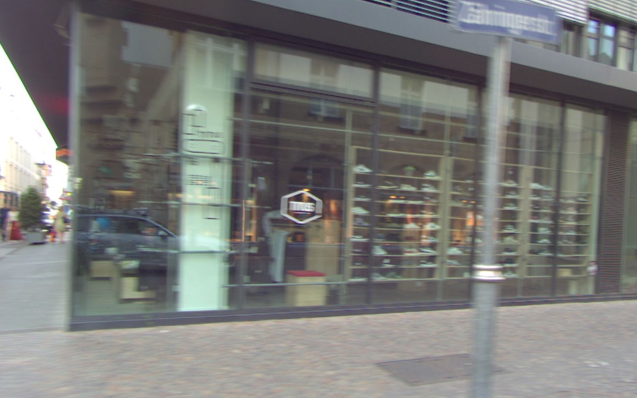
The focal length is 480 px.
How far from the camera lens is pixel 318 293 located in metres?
7.19

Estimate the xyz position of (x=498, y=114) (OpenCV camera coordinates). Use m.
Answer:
(0.97, -0.44, 2.66)

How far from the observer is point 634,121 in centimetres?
1077

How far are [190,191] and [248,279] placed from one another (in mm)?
1652

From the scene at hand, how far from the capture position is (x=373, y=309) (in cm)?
728

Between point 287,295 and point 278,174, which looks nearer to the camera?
point 287,295

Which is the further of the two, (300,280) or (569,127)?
(569,127)

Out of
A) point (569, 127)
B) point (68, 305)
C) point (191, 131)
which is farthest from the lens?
point (569, 127)

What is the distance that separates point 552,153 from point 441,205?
428cm

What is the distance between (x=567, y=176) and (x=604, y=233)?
1.39 m

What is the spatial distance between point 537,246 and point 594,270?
5.50ft

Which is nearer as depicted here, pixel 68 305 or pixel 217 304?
pixel 68 305

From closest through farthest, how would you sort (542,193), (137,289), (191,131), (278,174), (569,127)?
(137,289), (191,131), (542,193), (569,127), (278,174)

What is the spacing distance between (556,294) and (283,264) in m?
5.28

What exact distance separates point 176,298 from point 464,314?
4.37 m

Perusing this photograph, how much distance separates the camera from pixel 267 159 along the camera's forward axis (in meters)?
19.1

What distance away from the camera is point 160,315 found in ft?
20.2

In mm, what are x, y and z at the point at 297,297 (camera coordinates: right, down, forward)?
(-327, 1426, 7159)

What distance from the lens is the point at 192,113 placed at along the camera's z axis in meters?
6.49

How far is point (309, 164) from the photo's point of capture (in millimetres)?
19712

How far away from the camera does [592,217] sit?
9.84m

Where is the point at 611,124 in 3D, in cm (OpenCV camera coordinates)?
(592, -143, 990)

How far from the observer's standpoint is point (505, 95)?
8.50ft
